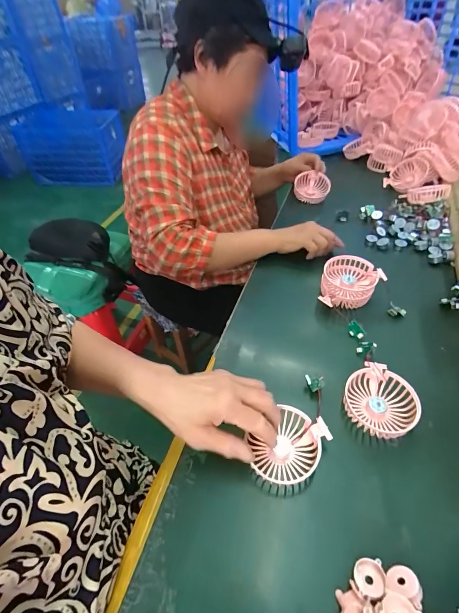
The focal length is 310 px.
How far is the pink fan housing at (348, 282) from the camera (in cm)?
55.7
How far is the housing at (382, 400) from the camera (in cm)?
41.5
